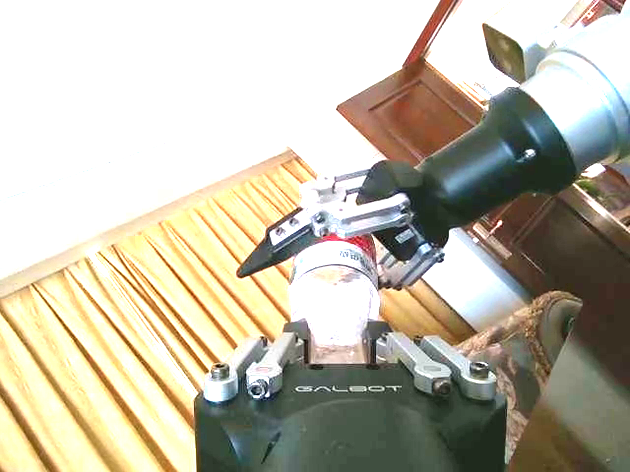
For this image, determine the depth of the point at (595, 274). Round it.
203 centimetres

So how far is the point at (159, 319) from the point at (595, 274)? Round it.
237 centimetres

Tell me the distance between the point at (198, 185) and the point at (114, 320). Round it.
90 centimetres

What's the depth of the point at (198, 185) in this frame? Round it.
236 centimetres

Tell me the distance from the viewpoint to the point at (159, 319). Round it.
215 centimetres

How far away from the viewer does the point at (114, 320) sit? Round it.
206 centimetres

